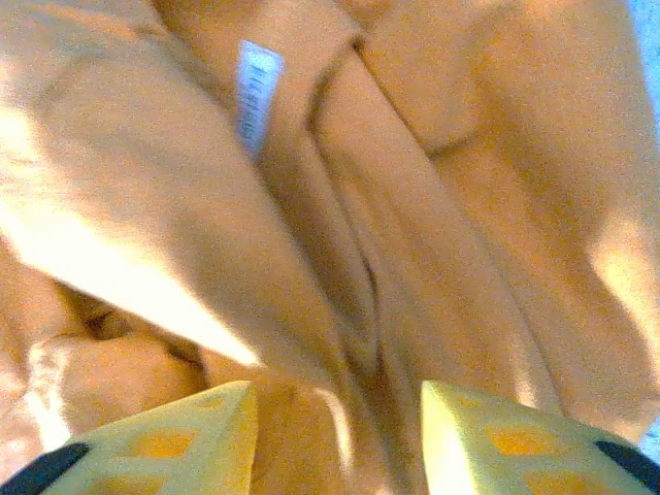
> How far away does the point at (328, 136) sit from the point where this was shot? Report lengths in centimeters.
approx. 12.3 cm
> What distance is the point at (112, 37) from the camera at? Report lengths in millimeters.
approx. 111 mm
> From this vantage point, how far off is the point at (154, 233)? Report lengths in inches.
approx. 3.8 in
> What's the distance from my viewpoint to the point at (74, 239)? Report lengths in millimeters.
approx. 99 mm
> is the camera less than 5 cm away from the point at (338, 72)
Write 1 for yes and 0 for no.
0
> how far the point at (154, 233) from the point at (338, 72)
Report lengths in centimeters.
approx. 7.0 cm
